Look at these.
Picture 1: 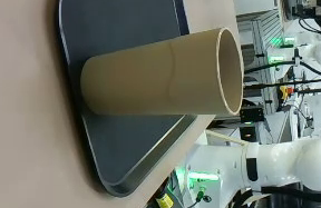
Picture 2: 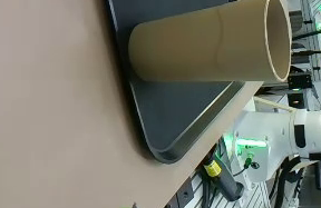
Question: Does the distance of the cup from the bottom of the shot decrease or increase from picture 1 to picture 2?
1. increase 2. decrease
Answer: 1. increase

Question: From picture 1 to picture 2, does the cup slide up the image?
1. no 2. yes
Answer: 2. yes

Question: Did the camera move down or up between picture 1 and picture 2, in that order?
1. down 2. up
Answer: 1. down

